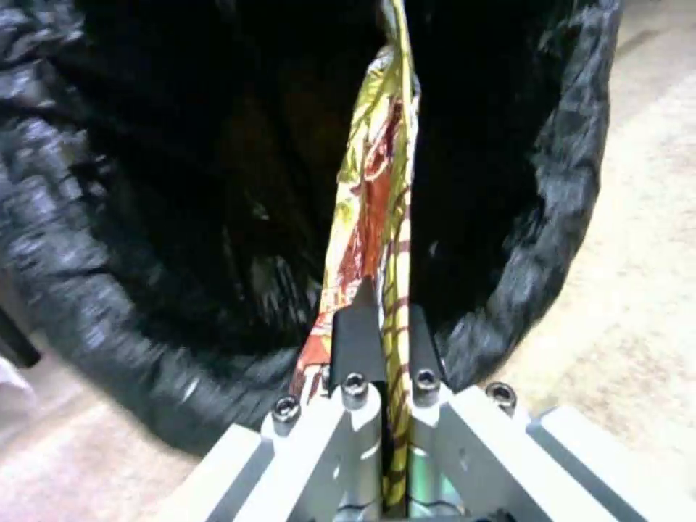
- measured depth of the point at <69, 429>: 52.1 cm
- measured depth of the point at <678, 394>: 34.5 cm
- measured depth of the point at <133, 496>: 41.2 cm
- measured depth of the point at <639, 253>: 46.5 cm
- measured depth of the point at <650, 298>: 41.9 cm
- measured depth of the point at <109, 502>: 41.8 cm
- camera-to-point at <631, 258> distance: 46.3 cm
